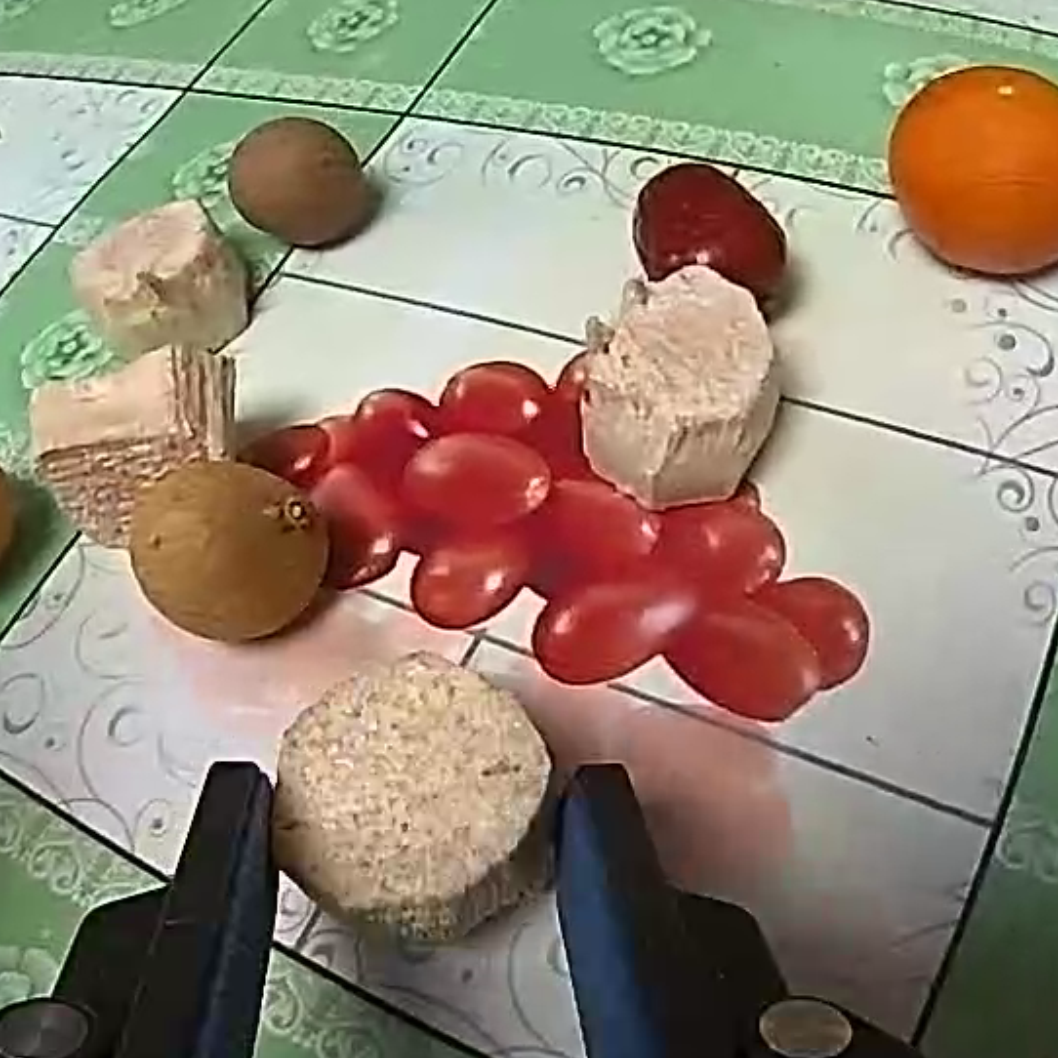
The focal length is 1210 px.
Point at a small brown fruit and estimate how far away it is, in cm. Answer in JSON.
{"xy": [303, 190], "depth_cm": 19.8}
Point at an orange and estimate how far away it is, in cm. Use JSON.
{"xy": [986, 155], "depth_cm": 14.9}
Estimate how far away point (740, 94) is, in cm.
20.5
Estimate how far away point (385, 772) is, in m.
0.120
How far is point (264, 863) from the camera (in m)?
0.112
